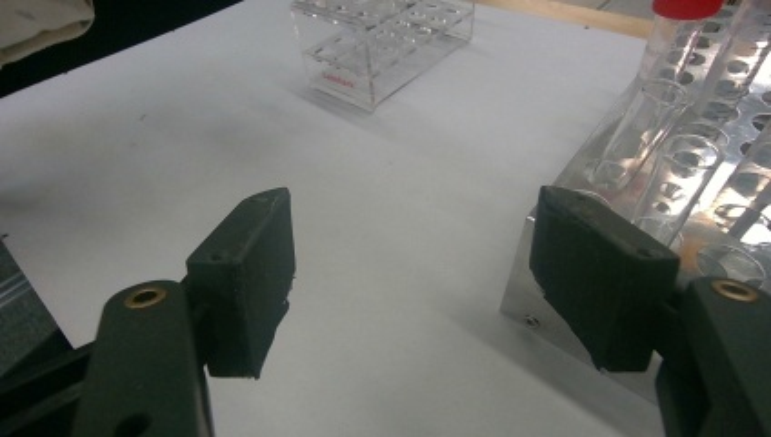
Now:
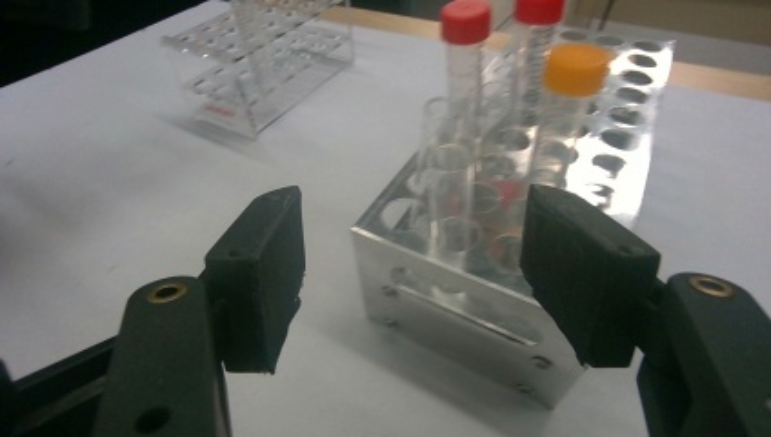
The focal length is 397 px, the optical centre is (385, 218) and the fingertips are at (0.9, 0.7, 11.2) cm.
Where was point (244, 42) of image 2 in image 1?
[374, 11]
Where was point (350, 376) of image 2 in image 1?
[485, 371]
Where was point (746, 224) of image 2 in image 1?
out of view
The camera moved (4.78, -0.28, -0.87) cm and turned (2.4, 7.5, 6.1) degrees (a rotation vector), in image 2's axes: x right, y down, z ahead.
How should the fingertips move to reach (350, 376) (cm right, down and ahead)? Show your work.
In image 1: (485, 371)
Lens distortion: small
With the camera's turn undone = (485, 371) rotated by (-2.4, -7.5, -6.1) degrees = (449, 377)
Disparity in x = 449 − 350 = 99 px
Pixels from centre = 449 − 385 = 64 px
Depth = (focal length × move right − pixels from centre × move ahead) / disparity = (397 × 4.78 − 64 × (-0.87)) / 99 = (1897.66 − (-55.68)) / 99 = 1953.34 / 99 = 19.7 cm
Right of the camera = (x − centre x) × depth / focal length = (350 − 385) × 19.7 / 397 = -1.7 cm
Down from the camera = (y − centre y) × depth / focal length = (376 − 218) × 19.7 / 397 = 7.8 cm
Offset = (right, down, depth) − fingertips = (-1.7, 7.8, 19.7) − (0.9, 0.7, 11.2) = (-2.6, 7.1, 8.5) cm
Between the fingers? no
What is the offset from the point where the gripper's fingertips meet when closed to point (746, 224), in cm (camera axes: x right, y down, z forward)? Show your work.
In image 1: out of view, so can't triangulate
Depth ≈ 25.0 cm
Right of the camera ≈ 23.0 cm
Down from the camera ≈ 0.4 cm
Offset = (right, down, depth) − fingertips = (23.0, 0.4, 25.0) − (0.9, 0.7, 11.2) = (22.1, -0.3, 13.8) cm
Between the fingers? no
